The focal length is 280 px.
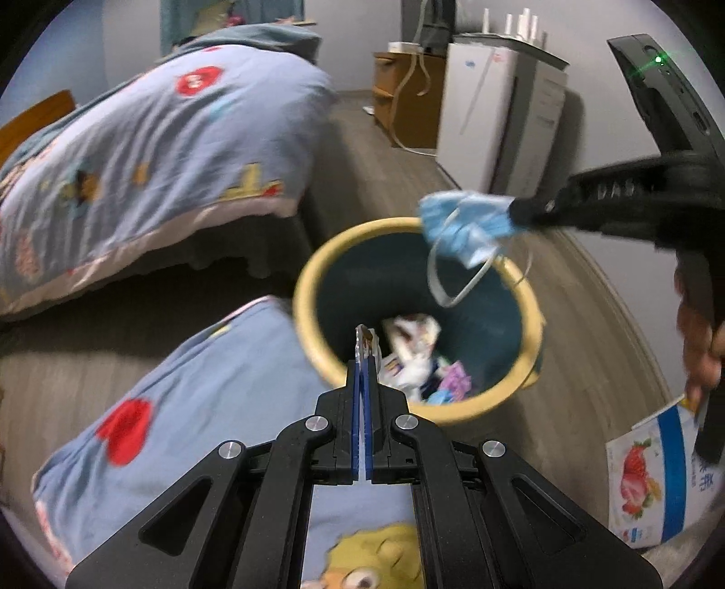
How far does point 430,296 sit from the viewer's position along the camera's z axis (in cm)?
43.2

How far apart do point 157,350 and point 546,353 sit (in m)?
0.88

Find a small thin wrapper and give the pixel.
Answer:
(364,339)

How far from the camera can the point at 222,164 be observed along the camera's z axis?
25.8cm

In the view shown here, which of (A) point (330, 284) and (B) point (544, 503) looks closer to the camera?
(B) point (544, 503)

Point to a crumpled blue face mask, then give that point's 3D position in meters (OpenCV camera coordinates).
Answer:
(466, 222), at (0.072, -0.053, 0.180)

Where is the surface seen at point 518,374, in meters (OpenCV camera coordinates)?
(0.140, 0.068, 0.216)

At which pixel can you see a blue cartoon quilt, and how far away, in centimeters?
[217,407], 22.2 centimeters

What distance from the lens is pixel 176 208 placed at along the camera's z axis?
28.7cm

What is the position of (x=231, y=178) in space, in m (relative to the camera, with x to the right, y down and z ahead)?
(-0.143, -0.132, 0.260)

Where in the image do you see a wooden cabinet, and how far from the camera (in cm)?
(403, 99), 101.5 cm

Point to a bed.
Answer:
[135,150]

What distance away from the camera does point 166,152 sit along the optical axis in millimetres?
280

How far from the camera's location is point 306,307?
0.26m

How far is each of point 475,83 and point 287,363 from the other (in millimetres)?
876

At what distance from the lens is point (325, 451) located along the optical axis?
0.231ft

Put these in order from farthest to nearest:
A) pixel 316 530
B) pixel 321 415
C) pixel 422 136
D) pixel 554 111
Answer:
pixel 422 136
pixel 554 111
pixel 316 530
pixel 321 415

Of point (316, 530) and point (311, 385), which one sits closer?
point (316, 530)

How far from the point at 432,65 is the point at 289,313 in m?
1.24

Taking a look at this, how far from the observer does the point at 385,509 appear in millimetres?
173

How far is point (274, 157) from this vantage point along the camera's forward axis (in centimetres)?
25.9

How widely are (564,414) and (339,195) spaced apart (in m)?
0.91

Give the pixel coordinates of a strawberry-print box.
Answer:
(653, 480)
